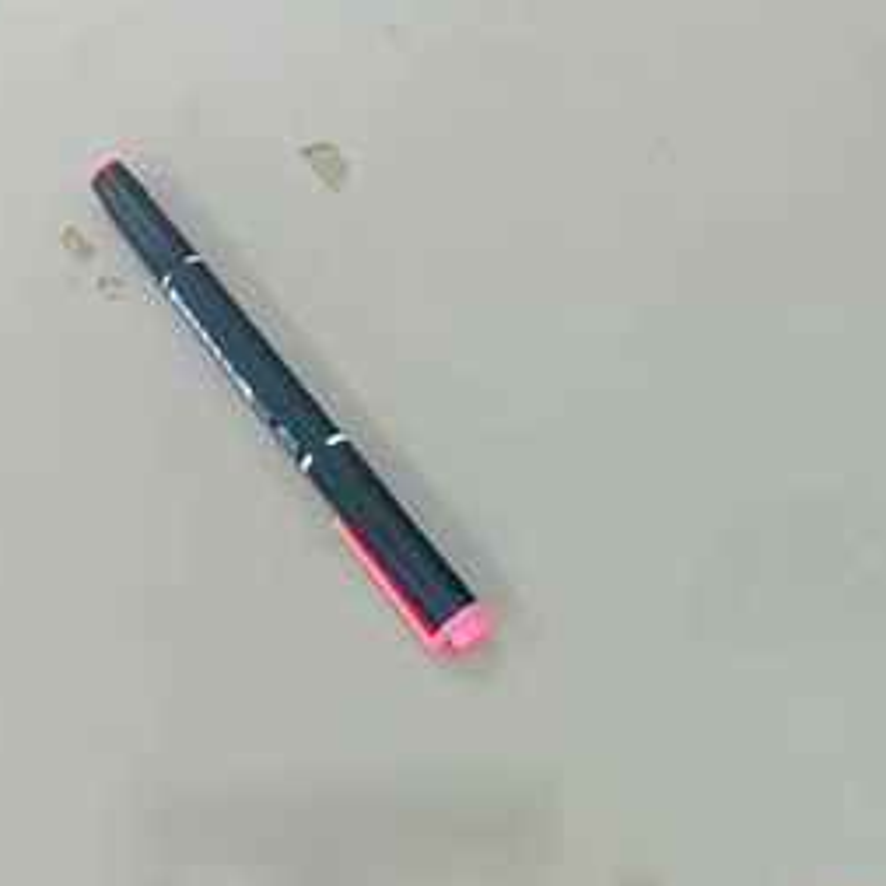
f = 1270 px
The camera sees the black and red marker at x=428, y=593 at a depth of 24.2 centimeters.
